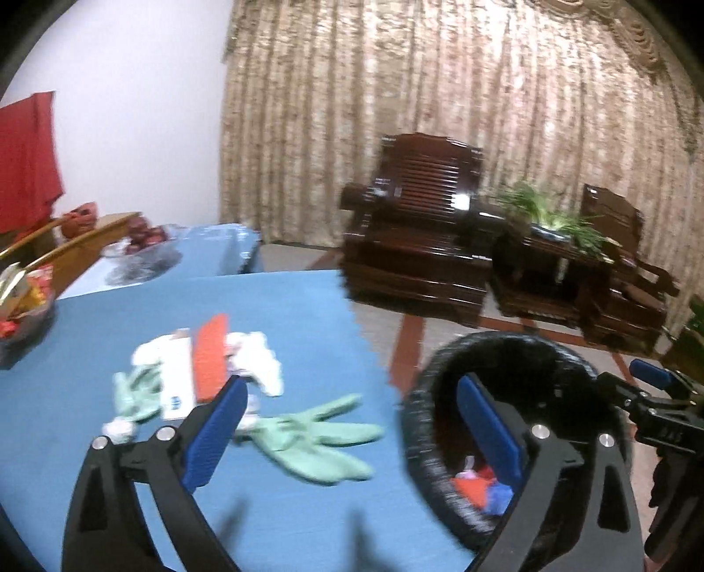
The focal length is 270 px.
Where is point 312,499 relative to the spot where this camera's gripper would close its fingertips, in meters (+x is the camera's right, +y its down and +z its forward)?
(-0.036, 0.149, 0.065)

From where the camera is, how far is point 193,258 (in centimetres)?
67.9

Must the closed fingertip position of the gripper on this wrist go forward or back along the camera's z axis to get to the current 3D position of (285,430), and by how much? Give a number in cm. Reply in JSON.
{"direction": "forward", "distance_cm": 11.3}

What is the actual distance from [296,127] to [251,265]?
5.012ft

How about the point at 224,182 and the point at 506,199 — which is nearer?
the point at 506,199

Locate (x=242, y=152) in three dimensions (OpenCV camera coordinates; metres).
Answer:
(-1.004, -1.344, 2.052)

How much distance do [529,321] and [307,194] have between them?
1917 millimetres

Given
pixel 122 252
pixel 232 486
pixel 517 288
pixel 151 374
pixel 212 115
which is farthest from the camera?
pixel 212 115

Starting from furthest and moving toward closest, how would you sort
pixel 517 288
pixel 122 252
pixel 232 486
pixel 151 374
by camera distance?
pixel 517 288 > pixel 122 252 > pixel 151 374 > pixel 232 486

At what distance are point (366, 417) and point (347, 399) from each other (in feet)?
0.10

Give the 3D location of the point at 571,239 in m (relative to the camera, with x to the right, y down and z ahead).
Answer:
(1.353, -0.370, 1.224)

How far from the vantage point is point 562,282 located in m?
1.61

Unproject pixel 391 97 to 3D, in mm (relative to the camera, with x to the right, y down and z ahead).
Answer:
(291, -1475, 1558)

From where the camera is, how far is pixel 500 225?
1086mm

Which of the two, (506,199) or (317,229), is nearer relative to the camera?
(506,199)

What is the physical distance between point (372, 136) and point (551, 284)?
5.635 feet

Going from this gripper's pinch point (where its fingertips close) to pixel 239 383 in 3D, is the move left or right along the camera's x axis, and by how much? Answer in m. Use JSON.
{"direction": "left", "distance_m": 0.047}

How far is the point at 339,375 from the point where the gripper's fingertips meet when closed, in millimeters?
229

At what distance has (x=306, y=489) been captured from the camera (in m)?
0.20

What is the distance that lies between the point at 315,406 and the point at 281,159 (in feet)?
7.32

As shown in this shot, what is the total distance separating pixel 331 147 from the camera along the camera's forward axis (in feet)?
6.26

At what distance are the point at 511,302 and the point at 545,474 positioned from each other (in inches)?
64.12

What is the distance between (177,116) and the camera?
143.1cm

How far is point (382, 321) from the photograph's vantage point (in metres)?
1.34

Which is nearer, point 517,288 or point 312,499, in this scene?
point 312,499

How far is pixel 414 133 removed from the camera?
161.3cm

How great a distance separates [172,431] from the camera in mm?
63
